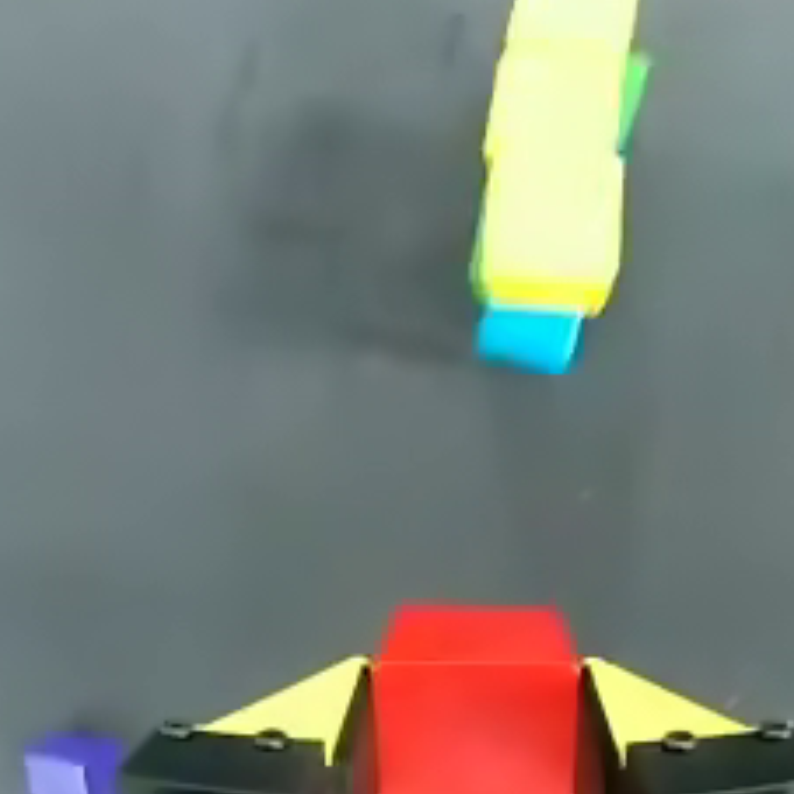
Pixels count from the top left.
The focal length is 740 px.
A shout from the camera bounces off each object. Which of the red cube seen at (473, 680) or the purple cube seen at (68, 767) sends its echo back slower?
The purple cube.
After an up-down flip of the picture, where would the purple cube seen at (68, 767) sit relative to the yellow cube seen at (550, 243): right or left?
Left.
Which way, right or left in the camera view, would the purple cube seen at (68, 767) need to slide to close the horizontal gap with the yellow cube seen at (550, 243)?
Right.
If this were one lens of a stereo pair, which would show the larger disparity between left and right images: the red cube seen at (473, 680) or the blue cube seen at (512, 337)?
The red cube.
